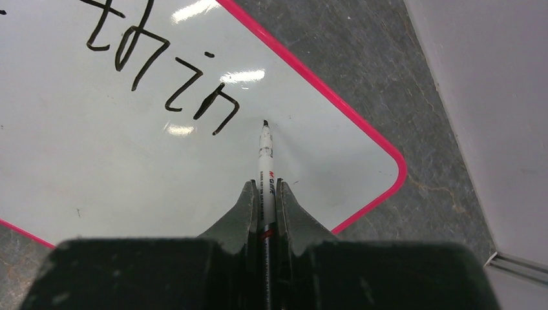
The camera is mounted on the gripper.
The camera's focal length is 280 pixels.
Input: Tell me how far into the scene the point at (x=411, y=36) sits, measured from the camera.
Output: I'd say 19.0 inches.
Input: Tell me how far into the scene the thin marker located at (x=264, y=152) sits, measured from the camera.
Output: I'd say 6.2 inches.
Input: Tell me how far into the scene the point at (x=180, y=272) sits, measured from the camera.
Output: I'd say 1.2 inches.
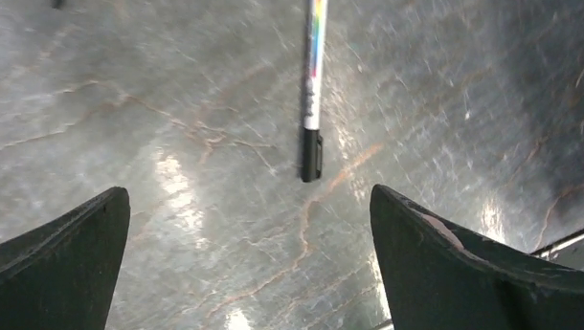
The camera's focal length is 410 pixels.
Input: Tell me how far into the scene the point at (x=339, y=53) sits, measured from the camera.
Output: I'd say 11.9 inches.
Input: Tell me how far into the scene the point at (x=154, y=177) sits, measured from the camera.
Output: I'd say 11.3 inches.
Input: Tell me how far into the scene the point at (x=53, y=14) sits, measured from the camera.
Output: I'd say 9.3 inches.
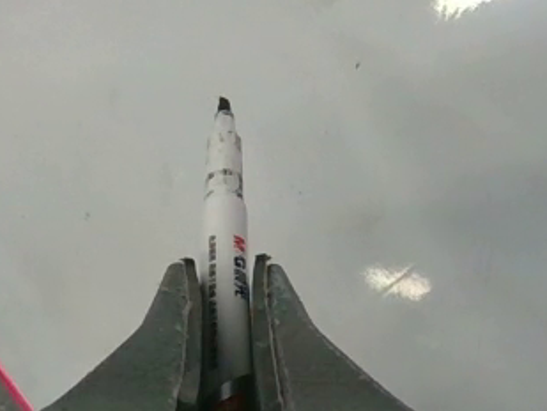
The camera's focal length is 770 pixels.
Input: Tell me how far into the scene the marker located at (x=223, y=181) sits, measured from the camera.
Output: I'd say 6.4 inches.
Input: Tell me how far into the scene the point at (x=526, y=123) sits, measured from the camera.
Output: I'd say 8.0 inches.
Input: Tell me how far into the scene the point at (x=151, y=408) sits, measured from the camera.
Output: I'd say 3.0 inches.
